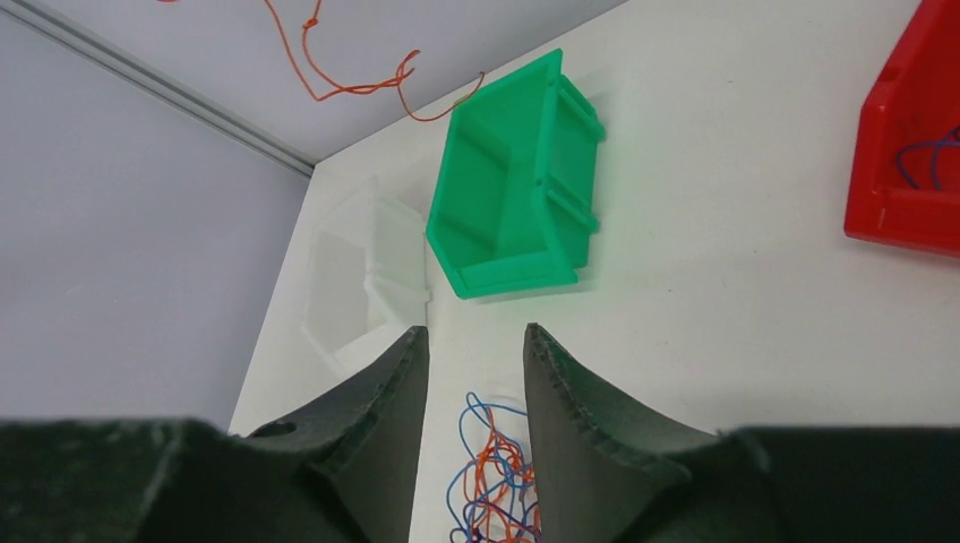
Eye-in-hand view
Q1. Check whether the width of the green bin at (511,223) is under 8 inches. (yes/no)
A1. yes

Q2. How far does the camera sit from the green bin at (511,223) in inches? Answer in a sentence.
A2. It's roughly 18.1 inches from the lens.

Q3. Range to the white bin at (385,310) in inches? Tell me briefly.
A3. Estimated at 17.8 inches.

